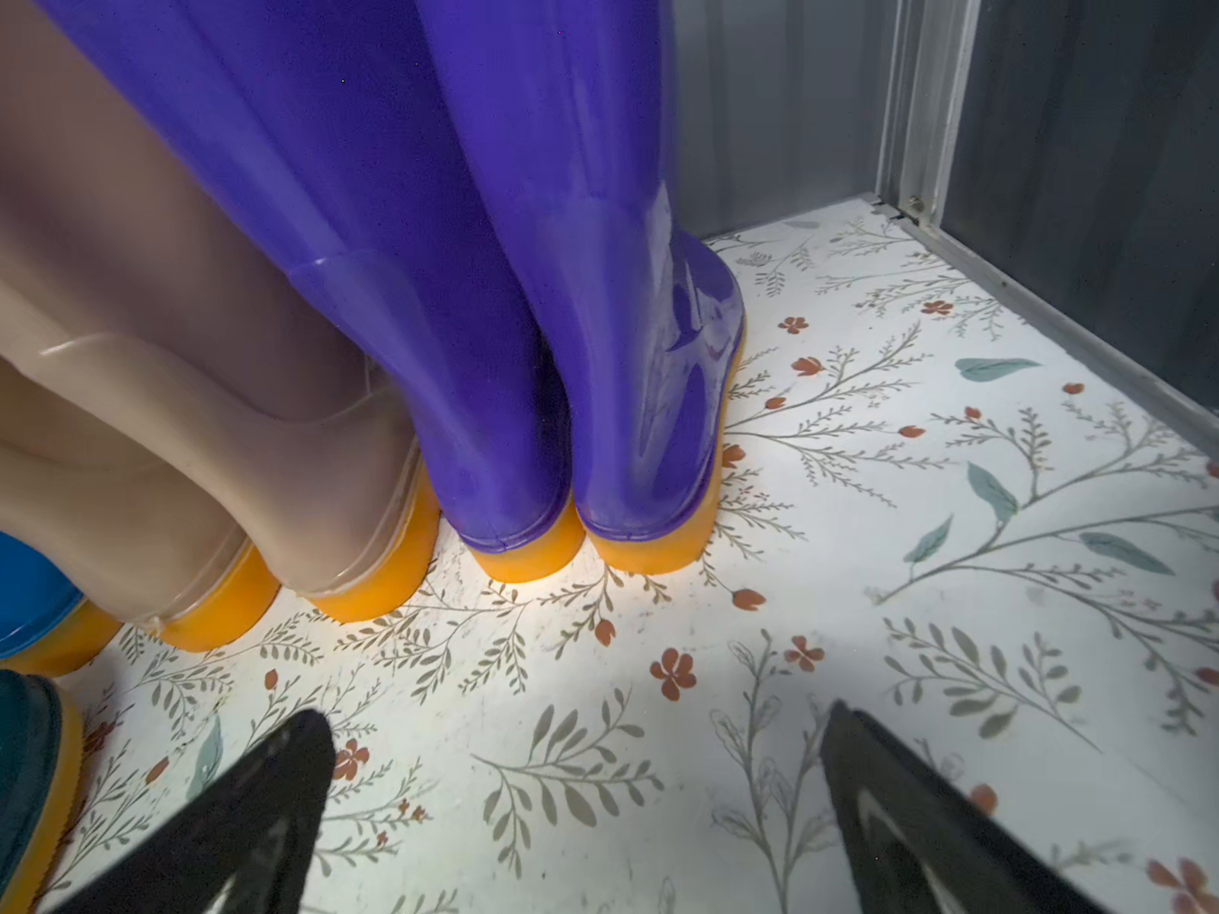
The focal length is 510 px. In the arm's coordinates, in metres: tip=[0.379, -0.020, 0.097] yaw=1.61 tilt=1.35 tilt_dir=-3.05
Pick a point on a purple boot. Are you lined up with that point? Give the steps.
Purple boot: pixel (555, 74)
Where the gripper would land if lowered straight down: (657, 876)
Gap right in the image ≈ 0.015 m (measured parallel to the ground, though from here the point appears left of the landing spot)
Gap up in the image ≈ 0.074 m
Image right, in the arm's axes = (cos(yaw), sin(yaw)) = (cos(1.61), sin(1.61)) = (-0.039, 0.999)
Image up, in the arm's axes = (-sin(yaw), cos(yaw)) = (-0.999, -0.039)
Move = gap right × image right + gap up × image up = 0.015 × (-0.039, 0.999) + 0.074 × (-0.999, -0.039) = (-0.075, 0.012) m
New position = tip + move = (0.379, -0.020) + (-0.075, 0.012) = (0.304, -0.008) m
Length of the move = √((-0.075)² + 0.012²) = 0.076 m
Lined up (within 0.02 m)? 0.076 ≥ 0.02, so no
